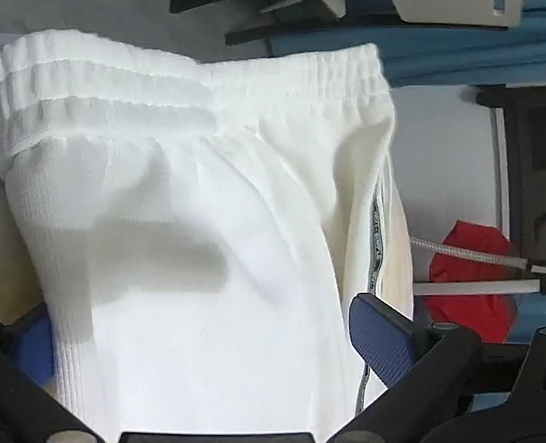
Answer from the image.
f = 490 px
Q: Verify: the point at (165, 5) has smaller depth from the camera than the point at (402, 67). (yes/no)
A: yes
Q: How far is the point at (543, 204) away from the point at (180, 3)? Use centimetres. Just the number.
A: 153
Q: Ranking the point at (543, 204) and the point at (170, 13) by distance from the camera, which comes out farther?
A: point at (543, 204)
Q: What depth would a depth sensor at the camera report for the point at (180, 3)? Use centimetres. Just the number.
A: 131
Q: From this vantage point, how far off is the point at (445, 90)? Use centimetres. Just the number.
A: 187
